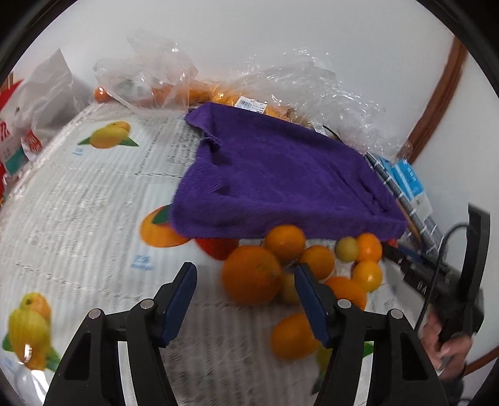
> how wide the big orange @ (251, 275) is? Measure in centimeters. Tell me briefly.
My estimate is 4.1 centimetres.
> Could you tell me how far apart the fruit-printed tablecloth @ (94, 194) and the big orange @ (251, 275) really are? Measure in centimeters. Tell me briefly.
~15.7 centimetres
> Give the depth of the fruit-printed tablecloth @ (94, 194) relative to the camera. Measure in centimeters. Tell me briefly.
It's about 13.6 centimetres away.
